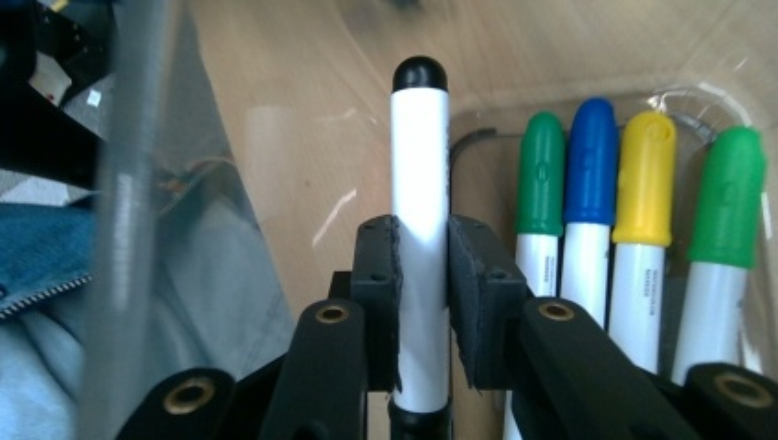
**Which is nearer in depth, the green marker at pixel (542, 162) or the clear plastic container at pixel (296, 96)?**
green marker

